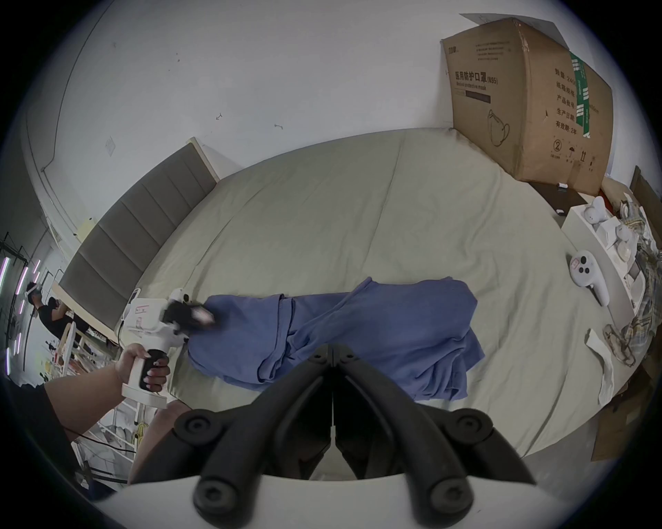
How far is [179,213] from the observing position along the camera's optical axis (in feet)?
2.840

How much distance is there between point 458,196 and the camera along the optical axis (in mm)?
368

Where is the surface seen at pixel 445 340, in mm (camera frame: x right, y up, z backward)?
(132, -87, -190)

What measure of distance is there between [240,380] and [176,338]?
6.21 inches

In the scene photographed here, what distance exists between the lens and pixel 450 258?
0.918 ft

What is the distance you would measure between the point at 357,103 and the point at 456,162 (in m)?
0.609

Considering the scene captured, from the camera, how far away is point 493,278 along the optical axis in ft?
0.765

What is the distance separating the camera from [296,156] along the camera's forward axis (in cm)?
86.0

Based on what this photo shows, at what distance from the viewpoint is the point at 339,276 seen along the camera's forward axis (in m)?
0.322

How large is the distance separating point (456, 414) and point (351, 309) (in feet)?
0.651

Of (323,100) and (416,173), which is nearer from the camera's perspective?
(416,173)

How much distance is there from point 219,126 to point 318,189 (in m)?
0.959

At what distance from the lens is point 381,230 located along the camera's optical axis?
36.1 cm

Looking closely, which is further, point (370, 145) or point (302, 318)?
point (370, 145)

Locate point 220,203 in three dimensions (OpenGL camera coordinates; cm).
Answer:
(-49.9, 28.1, -76.9)

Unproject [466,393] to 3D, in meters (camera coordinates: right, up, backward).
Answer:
(0.155, -0.147, -0.157)

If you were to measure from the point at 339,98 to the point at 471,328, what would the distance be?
1.060 meters

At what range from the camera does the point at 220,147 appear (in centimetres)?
98.8

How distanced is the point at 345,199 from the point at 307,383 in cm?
45.0

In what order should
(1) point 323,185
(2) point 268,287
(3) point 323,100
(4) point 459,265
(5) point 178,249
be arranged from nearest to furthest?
(4) point 459,265, (2) point 268,287, (1) point 323,185, (5) point 178,249, (3) point 323,100

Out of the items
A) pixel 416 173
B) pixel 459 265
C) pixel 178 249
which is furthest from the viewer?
pixel 178 249

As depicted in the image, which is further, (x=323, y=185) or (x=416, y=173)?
(x=323, y=185)

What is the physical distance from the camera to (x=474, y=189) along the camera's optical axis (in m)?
0.369
